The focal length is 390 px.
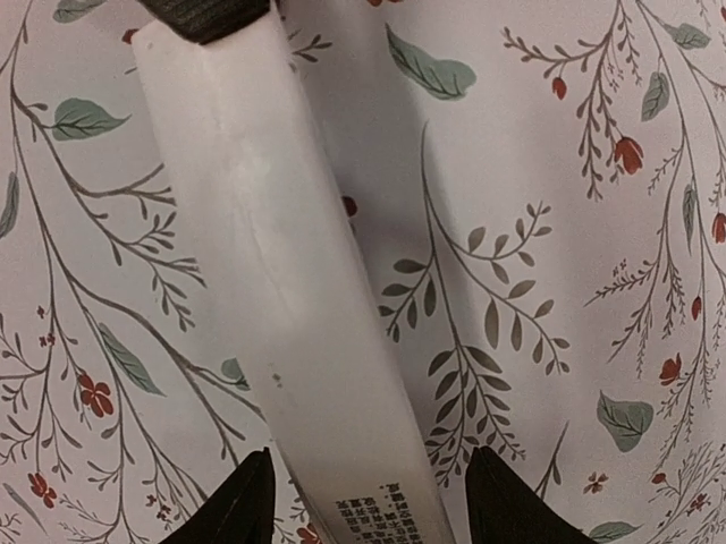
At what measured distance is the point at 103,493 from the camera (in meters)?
0.107

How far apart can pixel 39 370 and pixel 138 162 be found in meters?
0.084

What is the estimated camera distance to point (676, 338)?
0.104 metres

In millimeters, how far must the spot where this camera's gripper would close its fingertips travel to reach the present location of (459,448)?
30

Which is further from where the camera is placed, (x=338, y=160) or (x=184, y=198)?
(x=338, y=160)

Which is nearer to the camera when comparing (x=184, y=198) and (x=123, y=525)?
(x=184, y=198)

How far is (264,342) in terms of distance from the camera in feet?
0.215

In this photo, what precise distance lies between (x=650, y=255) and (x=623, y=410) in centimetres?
5.4

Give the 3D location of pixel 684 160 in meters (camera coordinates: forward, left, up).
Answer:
(0.097, -0.108, 0.037)

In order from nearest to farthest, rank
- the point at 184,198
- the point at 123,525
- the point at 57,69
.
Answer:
the point at 184,198 < the point at 57,69 < the point at 123,525

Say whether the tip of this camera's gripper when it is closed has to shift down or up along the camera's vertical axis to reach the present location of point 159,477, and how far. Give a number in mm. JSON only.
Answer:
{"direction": "down", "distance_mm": 18}

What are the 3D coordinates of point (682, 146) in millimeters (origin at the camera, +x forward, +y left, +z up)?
(96, -108, 42)

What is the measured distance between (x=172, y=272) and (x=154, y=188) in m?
0.024

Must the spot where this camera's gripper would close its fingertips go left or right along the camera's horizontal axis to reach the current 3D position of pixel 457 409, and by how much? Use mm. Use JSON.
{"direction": "right", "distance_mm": 25}

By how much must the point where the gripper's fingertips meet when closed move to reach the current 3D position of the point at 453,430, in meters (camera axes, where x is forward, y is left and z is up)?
(0.012, -0.025, 0.006)

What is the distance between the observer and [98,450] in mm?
105

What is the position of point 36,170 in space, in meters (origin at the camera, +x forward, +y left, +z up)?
(0.092, 0.108, 0.033)

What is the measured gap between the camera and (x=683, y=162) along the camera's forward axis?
0.317 feet

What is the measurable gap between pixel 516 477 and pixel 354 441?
0.125ft

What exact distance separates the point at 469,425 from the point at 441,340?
29 mm

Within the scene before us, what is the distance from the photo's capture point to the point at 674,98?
9.4 cm

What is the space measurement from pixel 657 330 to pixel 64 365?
0.200 meters

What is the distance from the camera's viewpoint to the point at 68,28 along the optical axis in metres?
0.086

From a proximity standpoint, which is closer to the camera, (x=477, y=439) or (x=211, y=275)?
(x=211, y=275)

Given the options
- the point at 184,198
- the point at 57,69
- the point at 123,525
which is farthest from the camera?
the point at 123,525

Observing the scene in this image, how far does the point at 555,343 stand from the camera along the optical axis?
0.337ft

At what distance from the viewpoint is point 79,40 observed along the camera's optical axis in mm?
87
